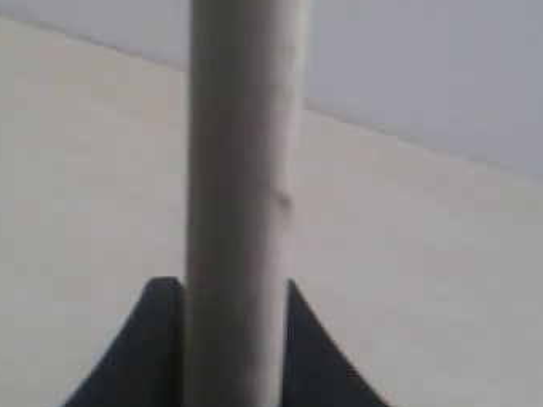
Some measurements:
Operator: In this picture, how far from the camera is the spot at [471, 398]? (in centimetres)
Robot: About 35.1 cm.
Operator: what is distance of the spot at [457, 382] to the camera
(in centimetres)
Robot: About 35.5 cm.
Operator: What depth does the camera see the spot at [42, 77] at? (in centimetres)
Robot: About 36.7 cm.
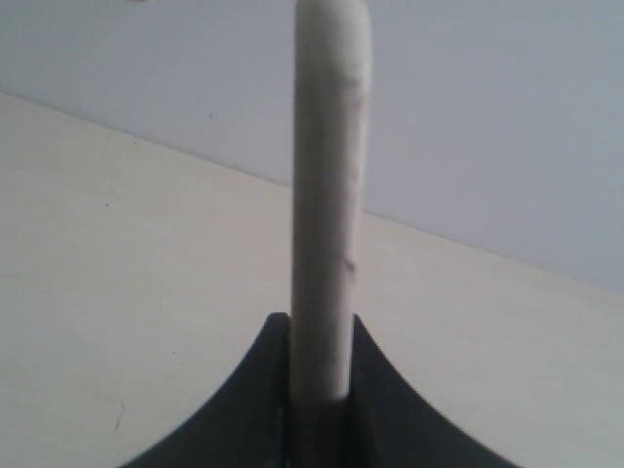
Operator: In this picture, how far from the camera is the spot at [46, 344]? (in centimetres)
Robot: About 25.3 cm.
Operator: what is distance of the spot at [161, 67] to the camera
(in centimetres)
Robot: About 43.3 cm.
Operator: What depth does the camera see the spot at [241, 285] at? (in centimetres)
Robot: About 34.8 cm.
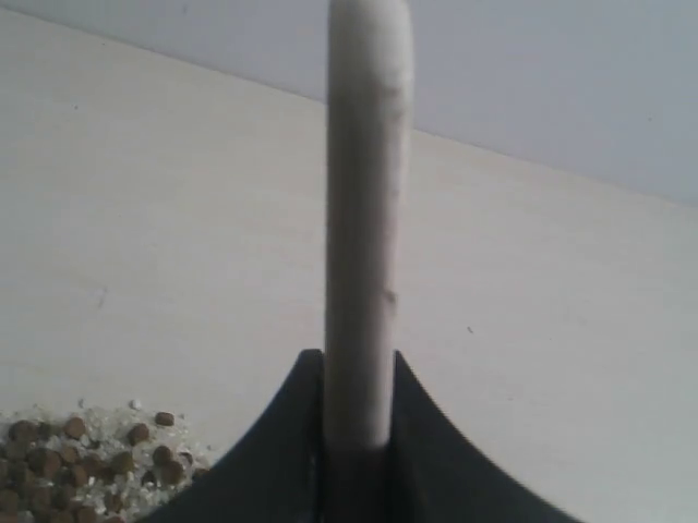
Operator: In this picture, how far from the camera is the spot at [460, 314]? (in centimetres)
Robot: About 35.0 cm.
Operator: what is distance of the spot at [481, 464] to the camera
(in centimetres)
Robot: About 7.5 cm.
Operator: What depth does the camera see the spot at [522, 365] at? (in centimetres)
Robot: About 33.2 cm.
